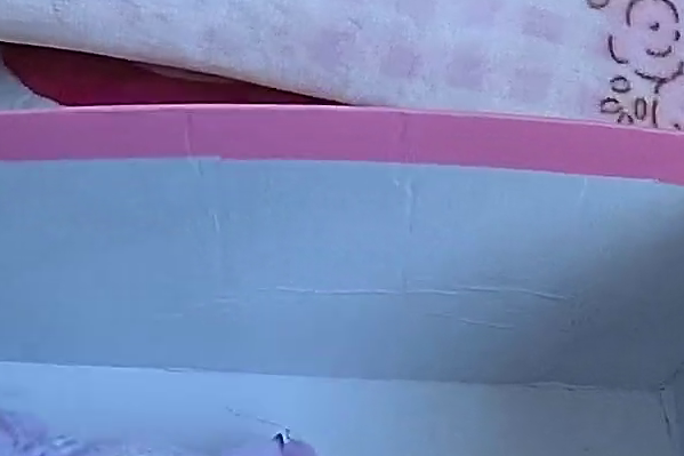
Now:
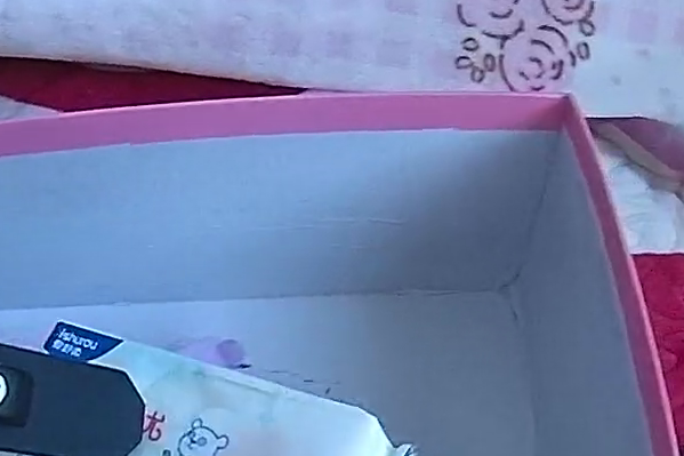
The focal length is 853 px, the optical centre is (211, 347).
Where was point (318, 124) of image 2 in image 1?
[485, 154]
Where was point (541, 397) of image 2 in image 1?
out of view
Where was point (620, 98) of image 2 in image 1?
out of view
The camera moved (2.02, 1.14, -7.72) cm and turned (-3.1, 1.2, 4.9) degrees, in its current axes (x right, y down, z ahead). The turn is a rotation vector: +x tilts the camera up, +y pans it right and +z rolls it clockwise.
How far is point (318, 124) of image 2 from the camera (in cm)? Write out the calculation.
In image 1: (485, 154)
Lens distortion: too large to triangulate
Estimated depth: about 25.6 cm
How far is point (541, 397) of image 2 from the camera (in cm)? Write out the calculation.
In image 1: out of view, so can't triangulate
Estimated depth: about 29.0 cm
